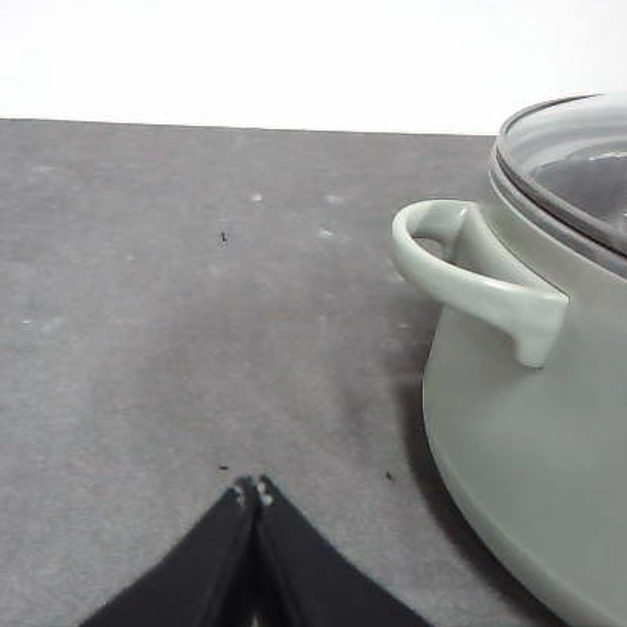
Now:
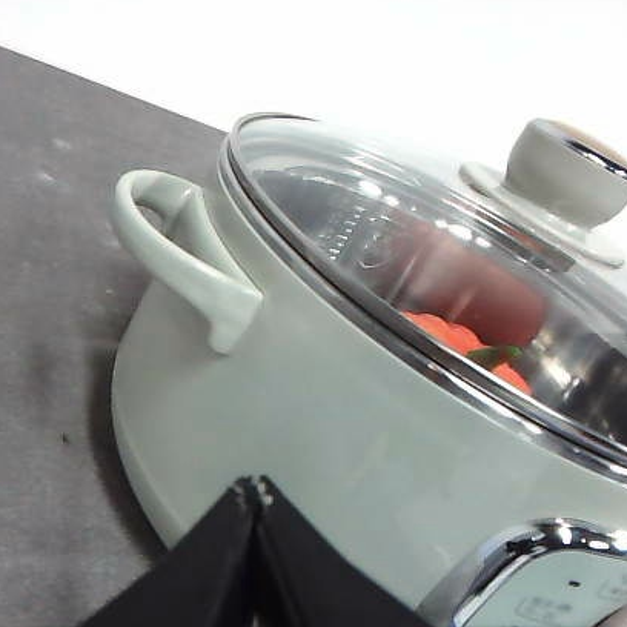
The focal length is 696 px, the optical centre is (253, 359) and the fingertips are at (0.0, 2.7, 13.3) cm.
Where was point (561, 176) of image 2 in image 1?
out of view
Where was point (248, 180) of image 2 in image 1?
[524, 181]
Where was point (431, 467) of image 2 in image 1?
out of view
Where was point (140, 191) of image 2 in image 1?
[415, 224]
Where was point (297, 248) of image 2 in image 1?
[597, 238]
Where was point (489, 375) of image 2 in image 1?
out of view
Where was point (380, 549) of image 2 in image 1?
out of view
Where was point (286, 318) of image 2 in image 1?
[601, 317]
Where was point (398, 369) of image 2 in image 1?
out of view
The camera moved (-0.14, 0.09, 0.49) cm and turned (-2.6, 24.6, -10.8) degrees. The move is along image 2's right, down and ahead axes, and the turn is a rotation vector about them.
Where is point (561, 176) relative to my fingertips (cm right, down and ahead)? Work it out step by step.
Match in image 1: out of view, so can't triangulate
Estimated depth ≈ 24.2 cm
Right of the camera = (x - centre x) · depth / focal length = (561 - 253) · 24.2 / 696 = 10.7 cm
Down from the camera = (y - centre y) · depth / focal length = (176 - 359) · 24.2 / 696 = -6.4 cm
From the fingertips = (right, down, depth) - fingertips = (10.7, -6.4, 24.2) - (0.0, 2.7, 13.3) = (10.7, -9.1, 10.9) cm
Between the fingers? no
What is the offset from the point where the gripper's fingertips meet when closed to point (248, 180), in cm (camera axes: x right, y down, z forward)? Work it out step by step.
Match in image 1: (524, 181)
Lens distortion: small
Without the rotation = (524, 181) rotated by (2.6, -24.6, 10.8) degrees = (244, 185)
Shift in y = 185 - 180 = 5 px, too small to triangulate
Estimated depth ≈ 22.9 cm
Right of the camera = (x - centre x) · depth / focal length = (248 - 253) · 22.9 / 696 = -0.2 cm
Down from the camera = (y - centre y) · depth / focal length = (180 - 359) · 22.9 / 696 = -5.9 cm
From the fingertips = (right, down, depth) - fingertips = (-0.2, -5.9, 22.9) - (0.0, 2.7, 13.3) = (-0.2, -8.6, 9.6) cm
Between the fingers? no
